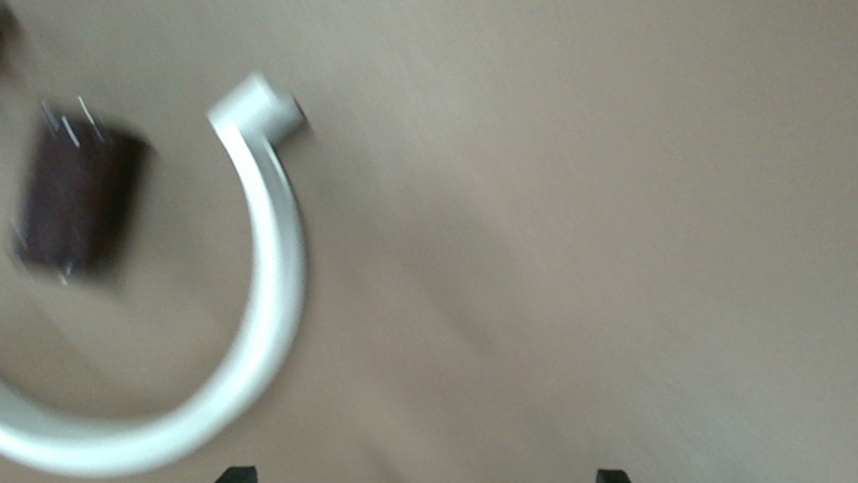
(1) Along the viewing direction, how far away is the dark cylindrical capacitor?
A) 14.6 inches
B) 8.3 inches
C) 4.7 inches
Solution: B) 8.3 inches
(2) longest dimension the dark cylindrical capacitor
A) 11.2 inches
B) 5.2 inches
C) 2.4 inches
D) 1.1 inches
Solution: C) 2.4 inches
